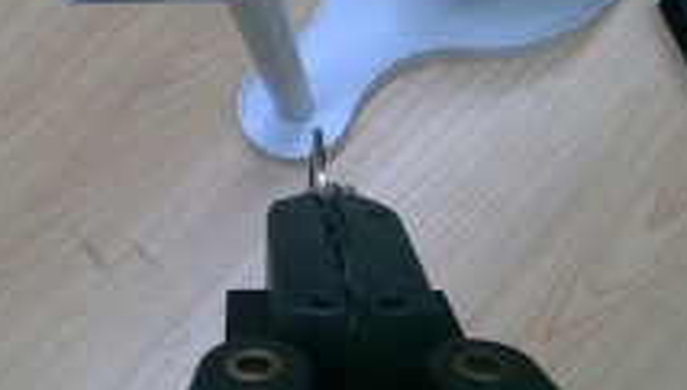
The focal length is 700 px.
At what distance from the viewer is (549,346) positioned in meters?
0.336

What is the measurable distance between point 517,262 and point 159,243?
0.178 m

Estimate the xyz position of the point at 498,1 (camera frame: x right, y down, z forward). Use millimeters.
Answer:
(75, -95, 360)

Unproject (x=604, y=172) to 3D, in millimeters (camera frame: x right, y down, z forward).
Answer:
(123, -10, 352)

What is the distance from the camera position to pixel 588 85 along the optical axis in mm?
362

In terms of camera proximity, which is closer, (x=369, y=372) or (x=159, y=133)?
(x=369, y=372)

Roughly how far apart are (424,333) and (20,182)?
34.1cm

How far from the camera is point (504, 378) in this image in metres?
0.074

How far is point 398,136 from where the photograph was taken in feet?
1.185

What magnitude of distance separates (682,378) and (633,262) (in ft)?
0.179

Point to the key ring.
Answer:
(317,169)

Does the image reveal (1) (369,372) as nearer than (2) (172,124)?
Yes

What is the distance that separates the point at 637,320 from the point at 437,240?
9.6 cm

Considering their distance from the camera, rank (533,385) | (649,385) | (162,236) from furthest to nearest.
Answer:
1. (162,236)
2. (649,385)
3. (533,385)

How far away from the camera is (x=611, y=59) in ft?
1.195

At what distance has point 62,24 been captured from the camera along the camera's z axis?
385mm

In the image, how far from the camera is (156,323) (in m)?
0.347

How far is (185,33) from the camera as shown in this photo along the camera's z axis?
380mm
